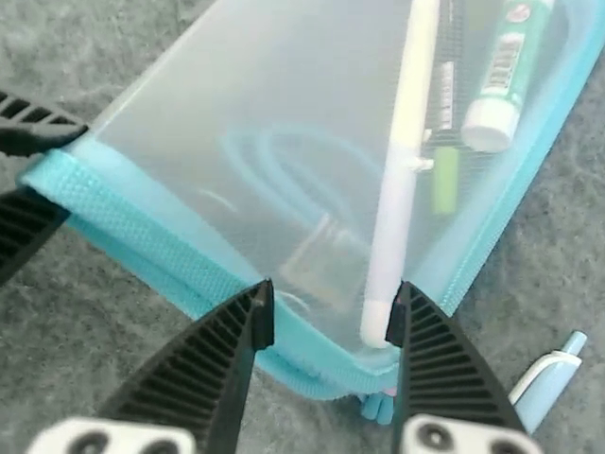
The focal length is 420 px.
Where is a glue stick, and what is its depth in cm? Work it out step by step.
Position in the image: (494, 113)
Edge pixels: (488, 66), (530, 80)
Apparent span = √((530 - 488)² + (80 - 66)²) = 44 px
Physical span ≈ 2.0 cm
Depth = focal length · physical span / apparent span = 420 · 2.0 / 44 = 19.1 cm
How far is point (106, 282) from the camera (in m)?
0.154
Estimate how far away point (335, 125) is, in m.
0.186
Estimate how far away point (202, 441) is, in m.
0.074
